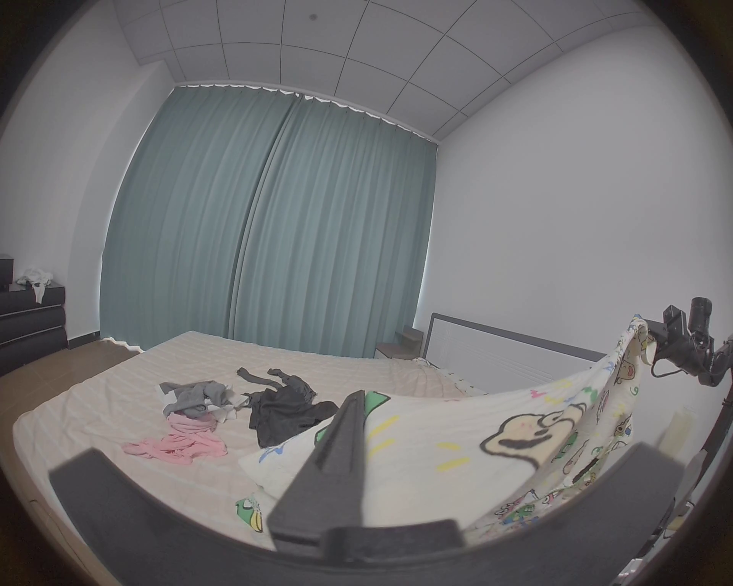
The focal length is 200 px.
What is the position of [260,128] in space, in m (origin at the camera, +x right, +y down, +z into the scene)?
(-0.993, -1.562, 1.392)

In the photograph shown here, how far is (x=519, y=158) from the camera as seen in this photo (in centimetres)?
96.1

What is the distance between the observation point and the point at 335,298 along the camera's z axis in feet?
5.764

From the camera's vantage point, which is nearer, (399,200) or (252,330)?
(252,330)

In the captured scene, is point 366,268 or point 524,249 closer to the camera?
point 524,249

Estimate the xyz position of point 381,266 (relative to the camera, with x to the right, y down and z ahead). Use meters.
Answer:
(0.151, -0.261, 1.875)

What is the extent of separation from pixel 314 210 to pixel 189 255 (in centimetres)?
117.3

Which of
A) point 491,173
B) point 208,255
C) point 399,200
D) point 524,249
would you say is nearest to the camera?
point 524,249

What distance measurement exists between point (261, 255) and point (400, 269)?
1.287 meters

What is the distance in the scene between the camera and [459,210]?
61.86 inches

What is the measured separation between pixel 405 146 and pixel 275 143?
4.523 ft

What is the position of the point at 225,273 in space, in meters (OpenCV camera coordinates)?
(-1.167, -0.167, 1.430)

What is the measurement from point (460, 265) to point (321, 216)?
1254 millimetres

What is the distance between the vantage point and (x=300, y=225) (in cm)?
161.0

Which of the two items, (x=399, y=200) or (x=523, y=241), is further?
(x=399, y=200)

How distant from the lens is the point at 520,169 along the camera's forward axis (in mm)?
954

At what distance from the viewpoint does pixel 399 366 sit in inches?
53.00

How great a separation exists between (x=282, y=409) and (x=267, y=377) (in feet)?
1.240

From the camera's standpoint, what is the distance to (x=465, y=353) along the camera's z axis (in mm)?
1237

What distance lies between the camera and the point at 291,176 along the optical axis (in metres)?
1.542

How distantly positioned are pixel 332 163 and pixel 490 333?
1.919 meters

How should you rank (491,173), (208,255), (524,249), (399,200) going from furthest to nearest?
(399,200)
(208,255)
(491,173)
(524,249)

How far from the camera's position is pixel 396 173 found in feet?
6.094
